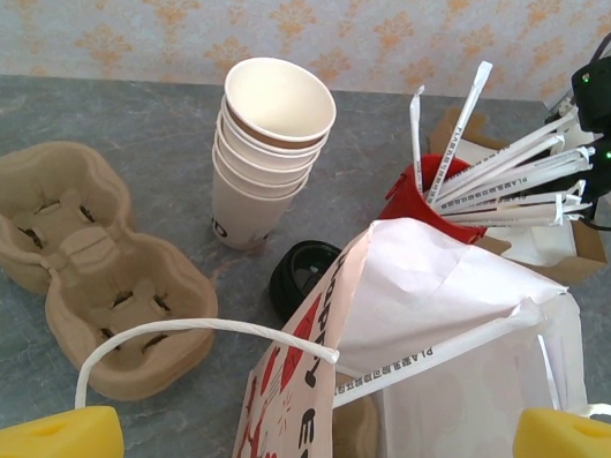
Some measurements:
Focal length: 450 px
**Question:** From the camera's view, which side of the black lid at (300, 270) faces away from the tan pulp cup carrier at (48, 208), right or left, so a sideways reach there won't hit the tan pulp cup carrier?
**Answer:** right

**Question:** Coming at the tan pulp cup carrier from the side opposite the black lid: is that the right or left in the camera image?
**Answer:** left

